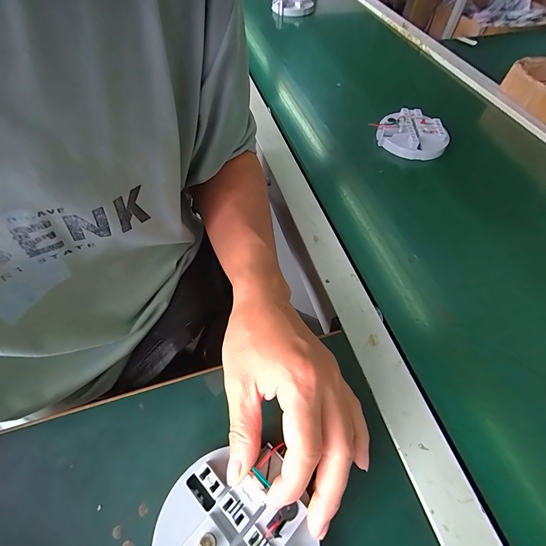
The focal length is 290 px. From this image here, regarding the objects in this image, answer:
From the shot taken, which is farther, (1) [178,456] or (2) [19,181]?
(1) [178,456]

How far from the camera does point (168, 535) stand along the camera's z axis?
0.620 ft

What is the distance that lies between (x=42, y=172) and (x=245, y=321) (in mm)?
152

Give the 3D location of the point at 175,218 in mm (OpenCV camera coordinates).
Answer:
(-86, -47, 258)

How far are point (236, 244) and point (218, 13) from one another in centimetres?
16.6

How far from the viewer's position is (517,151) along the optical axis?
1.710 feet

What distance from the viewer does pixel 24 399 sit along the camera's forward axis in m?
0.240

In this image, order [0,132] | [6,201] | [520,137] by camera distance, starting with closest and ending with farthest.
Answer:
1. [0,132]
2. [6,201]
3. [520,137]

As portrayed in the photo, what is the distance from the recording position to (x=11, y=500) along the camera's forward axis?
208mm

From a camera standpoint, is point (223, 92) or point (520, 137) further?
point (520, 137)

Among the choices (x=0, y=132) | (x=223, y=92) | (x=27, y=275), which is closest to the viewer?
(x=0, y=132)

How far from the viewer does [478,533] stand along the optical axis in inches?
7.83

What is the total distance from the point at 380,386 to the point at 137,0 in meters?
0.303

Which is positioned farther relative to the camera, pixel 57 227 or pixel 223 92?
pixel 223 92

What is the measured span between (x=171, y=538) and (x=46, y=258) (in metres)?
0.204

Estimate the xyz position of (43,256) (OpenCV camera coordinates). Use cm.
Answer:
(-15.7, -1.2, 20.2)

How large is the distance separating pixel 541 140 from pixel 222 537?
0.660 m

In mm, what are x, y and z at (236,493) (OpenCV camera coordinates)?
(-24, 145, 194)

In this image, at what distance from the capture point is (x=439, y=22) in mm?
1391

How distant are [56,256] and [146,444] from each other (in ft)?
0.512

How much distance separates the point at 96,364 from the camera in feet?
0.884

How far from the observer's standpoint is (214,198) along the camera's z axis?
320mm

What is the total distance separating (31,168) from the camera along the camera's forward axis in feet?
0.498
